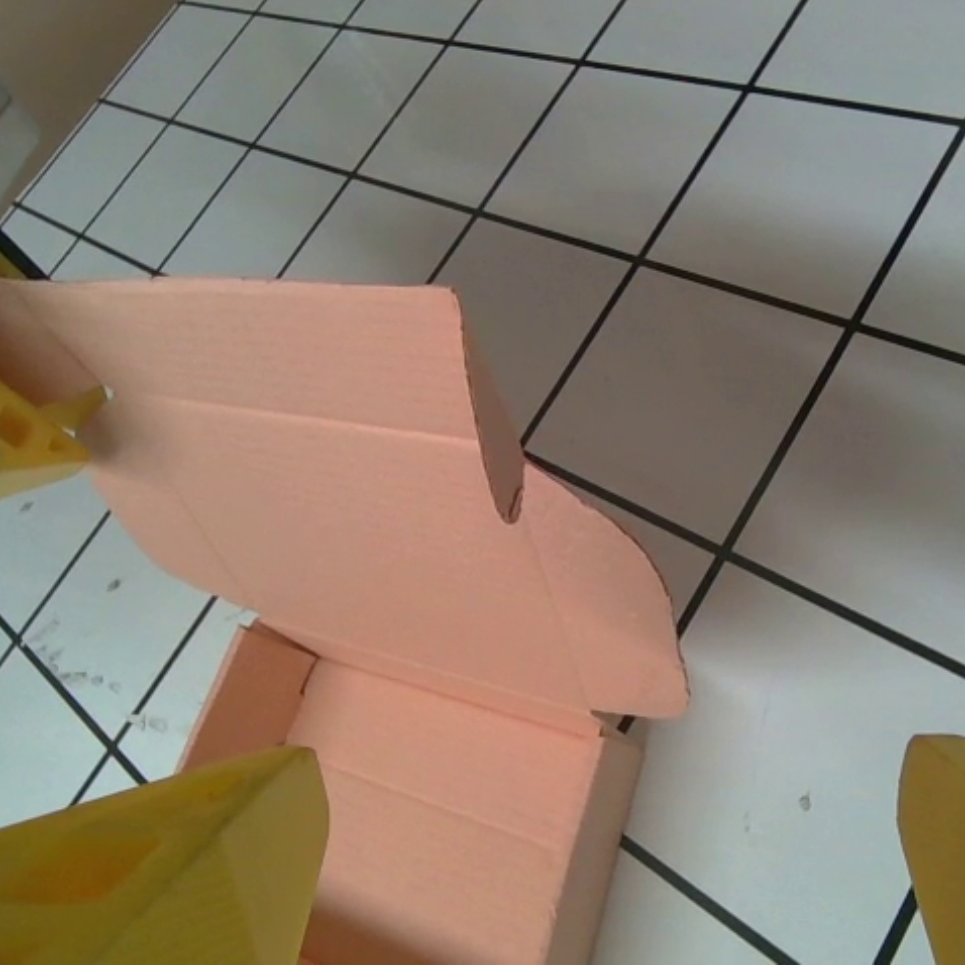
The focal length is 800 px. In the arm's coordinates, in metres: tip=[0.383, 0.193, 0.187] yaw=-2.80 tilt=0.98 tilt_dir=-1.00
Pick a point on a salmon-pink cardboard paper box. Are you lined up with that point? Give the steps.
Salmon-pink cardboard paper box: at (305, 451)
Where the gripper would land if lowered vertically: (796, 853)
Offset right in the picture ≈ -0.095 m
Offset up in the picture ≈ 0.090 m
Picture right, in the arm's axes = (cos(yaw), sin(yaw)) = (cos(-2.80), sin(-2.80)) = (-0.942, -0.335)
Picture up, in the arm's axes = (-sin(yaw), cos(yaw)) = (0.335, -0.942)
Move = offset right · picture right + offset up · picture up = -0.095 · (-0.942, -0.335) + 0.090 · (0.335, -0.942) = (0.120, -0.053) m
Target = tip + move = (0.383, 0.193) + (0.120, -0.053) = (0.503, 0.140) m
Distance to move = √(0.120² + (-0.053)²) = 0.131 m
Lined up (within 0.02 m)? 0.131 ≥ 0.02, so no
